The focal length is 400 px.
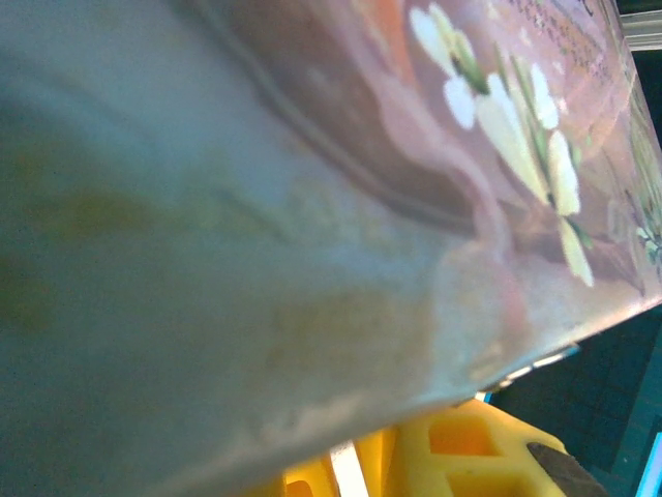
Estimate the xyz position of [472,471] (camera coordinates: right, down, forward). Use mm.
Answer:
(19, 31, 55)

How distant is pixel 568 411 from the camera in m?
0.59

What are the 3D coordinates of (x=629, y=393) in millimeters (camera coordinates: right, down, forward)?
(413, 202, 551)

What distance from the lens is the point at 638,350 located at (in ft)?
1.81

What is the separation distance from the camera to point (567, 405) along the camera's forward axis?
0.59m

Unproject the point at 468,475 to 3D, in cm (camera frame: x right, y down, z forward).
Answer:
(1.9, 3.1, 5.4)

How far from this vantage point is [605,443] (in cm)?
56.1

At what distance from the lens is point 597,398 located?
57.3 cm

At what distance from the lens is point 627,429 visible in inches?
21.58

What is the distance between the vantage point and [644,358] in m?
0.55

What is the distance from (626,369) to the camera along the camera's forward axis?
1.826ft

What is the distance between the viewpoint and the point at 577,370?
0.59m
